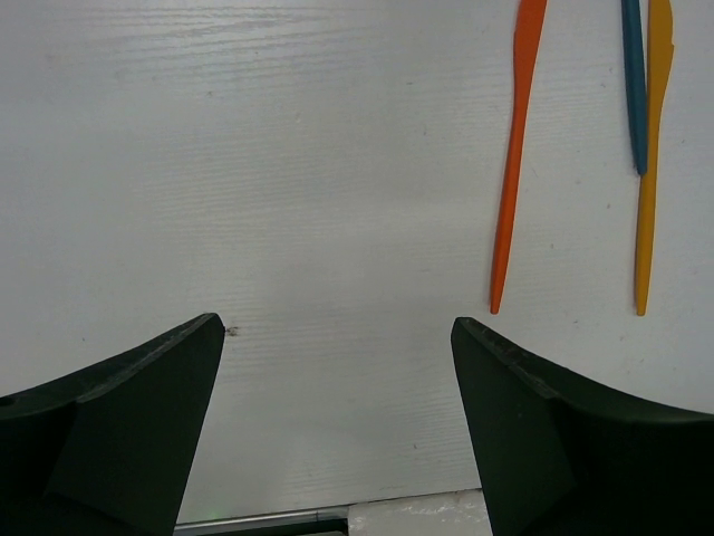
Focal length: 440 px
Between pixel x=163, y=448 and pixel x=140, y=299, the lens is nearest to pixel x=163, y=448.
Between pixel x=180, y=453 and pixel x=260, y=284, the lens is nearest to pixel x=180, y=453.
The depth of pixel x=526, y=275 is 26.0 centimetres.
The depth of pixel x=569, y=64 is 22.8 centimetres.
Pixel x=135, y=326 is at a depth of 25.0 centimetres.
